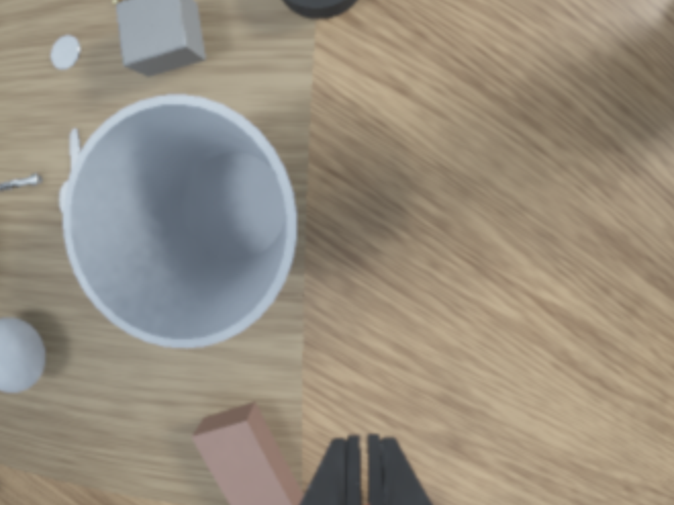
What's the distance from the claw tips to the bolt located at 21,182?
~0.256 metres.
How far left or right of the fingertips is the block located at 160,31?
Left by 0.091 metres.
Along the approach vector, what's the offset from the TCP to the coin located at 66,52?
~0.167 metres.
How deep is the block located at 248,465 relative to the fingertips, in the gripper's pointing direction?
~0.144 metres.
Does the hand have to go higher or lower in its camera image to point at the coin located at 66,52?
Up.
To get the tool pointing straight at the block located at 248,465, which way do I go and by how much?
Left by 0.059 metres, down by 0.095 metres.
